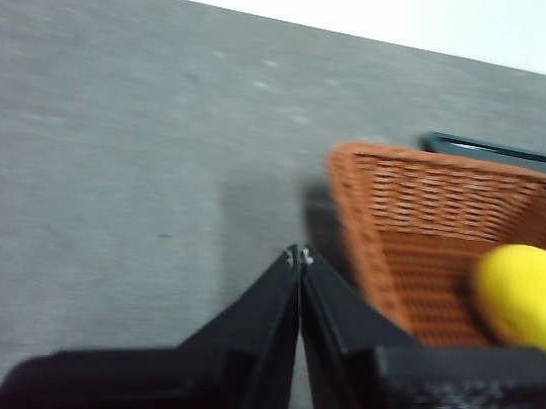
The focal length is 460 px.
Which side border of the image, left or right, has more space between it and the small yellow lemon at column 538, row 302?
left

The small yellow lemon at column 538, row 302 lands on which side, left or right, if the image is flipped side-to-side?
left

